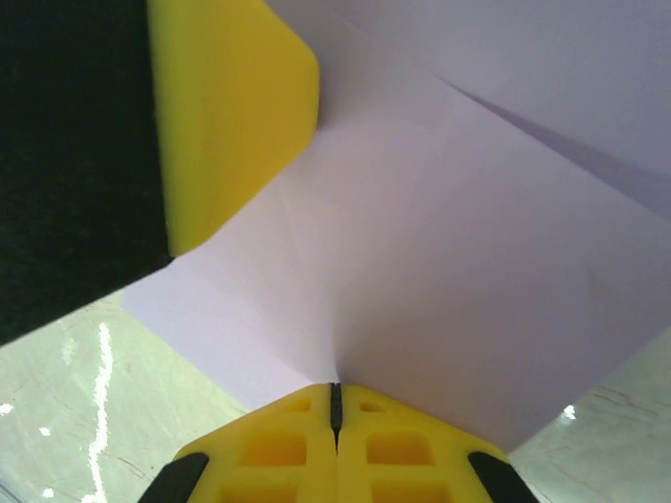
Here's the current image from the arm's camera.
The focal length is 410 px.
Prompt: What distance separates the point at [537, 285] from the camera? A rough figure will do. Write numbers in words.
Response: Seventy-two millimetres.

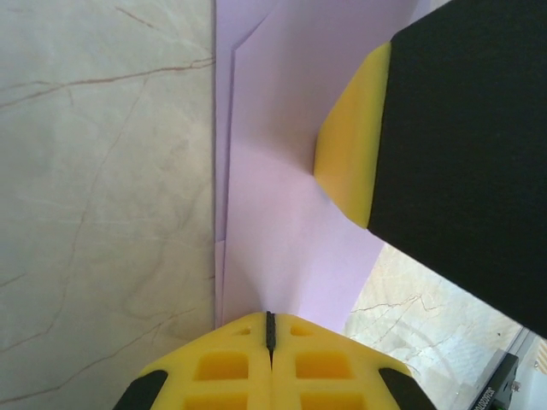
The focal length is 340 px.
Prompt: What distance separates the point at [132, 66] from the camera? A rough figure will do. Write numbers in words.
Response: Sixty-two millimetres.

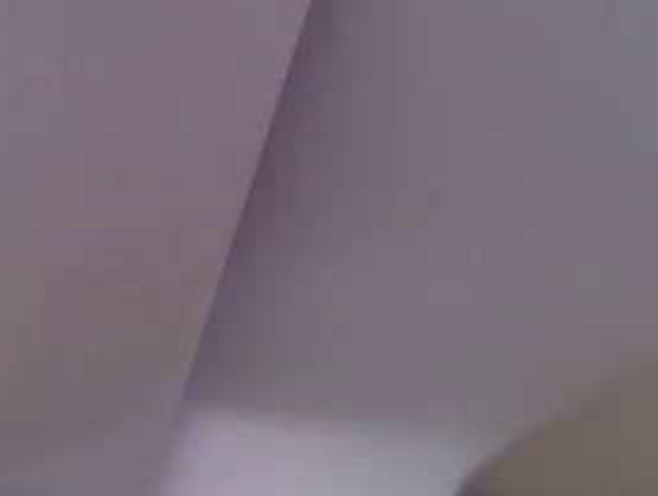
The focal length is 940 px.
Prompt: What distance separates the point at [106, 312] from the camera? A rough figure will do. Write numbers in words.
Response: Ninety-one millimetres.

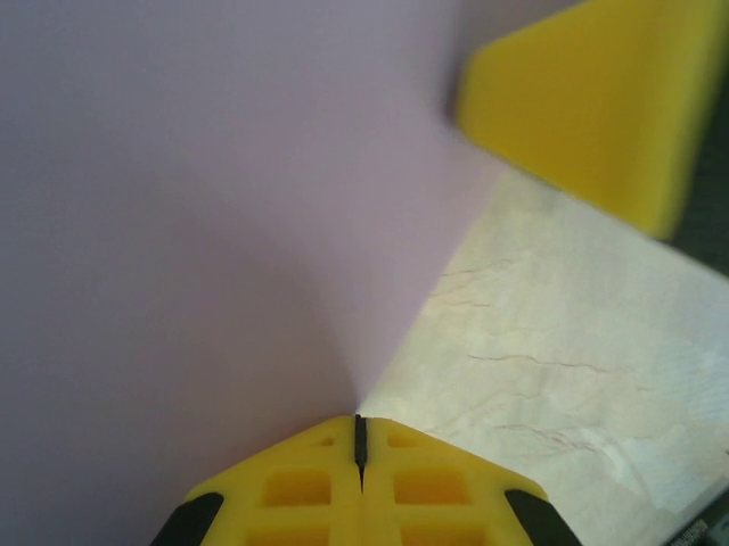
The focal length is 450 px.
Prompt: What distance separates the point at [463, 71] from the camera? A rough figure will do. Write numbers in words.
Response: Ninety millimetres.

